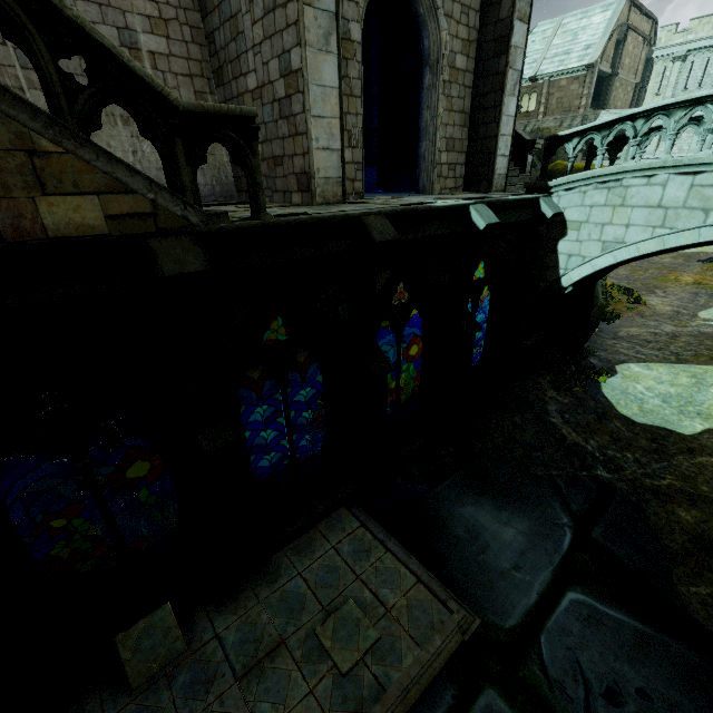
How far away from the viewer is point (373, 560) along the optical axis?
275 inches

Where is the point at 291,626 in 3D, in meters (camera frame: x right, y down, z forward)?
(-1.10, 4.55, 6.00)

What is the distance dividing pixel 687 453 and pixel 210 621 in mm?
11928

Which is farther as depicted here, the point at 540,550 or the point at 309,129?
the point at 540,550

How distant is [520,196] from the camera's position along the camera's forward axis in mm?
8984

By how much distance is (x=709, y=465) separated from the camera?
902 cm

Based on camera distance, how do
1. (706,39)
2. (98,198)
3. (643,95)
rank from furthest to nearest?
(643,95) > (706,39) > (98,198)

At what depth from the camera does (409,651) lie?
562cm

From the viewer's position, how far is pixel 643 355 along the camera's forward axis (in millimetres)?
14008

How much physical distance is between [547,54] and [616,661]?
174 feet

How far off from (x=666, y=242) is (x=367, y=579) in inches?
395

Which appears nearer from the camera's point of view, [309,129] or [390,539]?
[309,129]

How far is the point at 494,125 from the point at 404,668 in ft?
42.6

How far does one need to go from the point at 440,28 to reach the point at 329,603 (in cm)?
1334

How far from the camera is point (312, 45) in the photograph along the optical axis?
6.27 metres

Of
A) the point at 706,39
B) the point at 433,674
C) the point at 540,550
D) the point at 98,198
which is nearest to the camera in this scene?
the point at 98,198

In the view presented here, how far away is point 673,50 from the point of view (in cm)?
3269

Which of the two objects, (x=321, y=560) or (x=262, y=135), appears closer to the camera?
(x=321, y=560)

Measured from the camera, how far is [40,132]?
328 centimetres

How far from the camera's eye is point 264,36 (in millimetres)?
6852

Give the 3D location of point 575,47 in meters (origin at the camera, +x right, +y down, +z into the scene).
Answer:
(22.66, -32.00, 36.91)

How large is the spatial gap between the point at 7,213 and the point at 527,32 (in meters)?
12.7

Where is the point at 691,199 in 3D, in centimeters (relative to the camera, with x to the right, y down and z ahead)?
(742, -347, 790)
